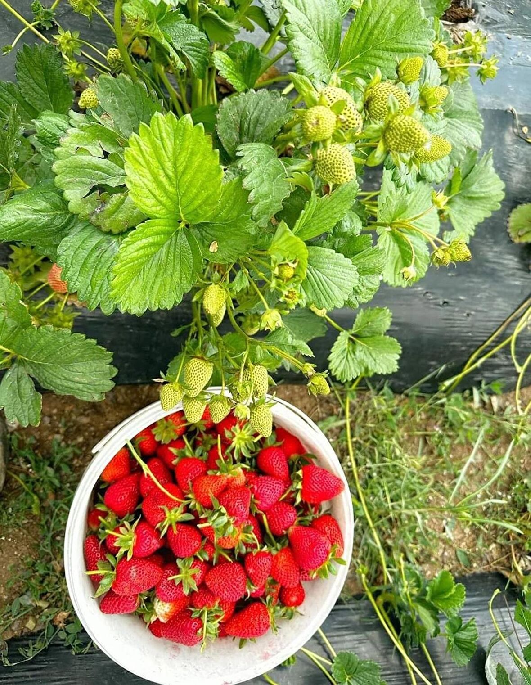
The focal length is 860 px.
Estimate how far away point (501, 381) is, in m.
0.986
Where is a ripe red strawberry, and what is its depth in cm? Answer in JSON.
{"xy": [309, 547], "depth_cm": 75.6}
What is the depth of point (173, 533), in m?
0.744
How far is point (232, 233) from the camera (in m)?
0.589
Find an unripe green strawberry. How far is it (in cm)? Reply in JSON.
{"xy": [405, 134], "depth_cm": 54.6}
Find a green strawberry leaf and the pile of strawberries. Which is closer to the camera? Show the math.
Green strawberry leaf: pixel (173, 170), depth ~ 55.5 cm
Pile of strawberries: pixel (209, 528), depth ~ 74.6 cm
Comparison: 55.5 < 74.6
Closer: green strawberry leaf
